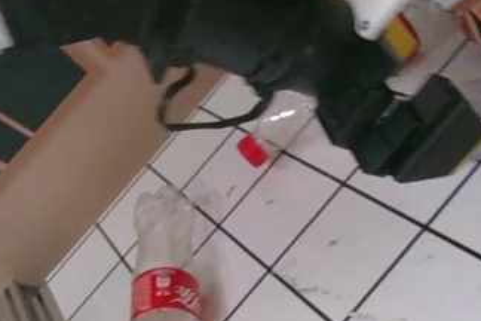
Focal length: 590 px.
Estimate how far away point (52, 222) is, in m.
0.802
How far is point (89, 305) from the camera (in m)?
0.659
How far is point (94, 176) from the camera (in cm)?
80.4
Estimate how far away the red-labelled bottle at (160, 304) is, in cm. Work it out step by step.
Actual size ~ 5.8 cm
Opposite edges: (132, 304), (201, 304)
Size in the image = 201 - 132 = 69 px
Distance = focal length * actual size / size in the image = 590 * 5.8 / 69 = 49.6 cm
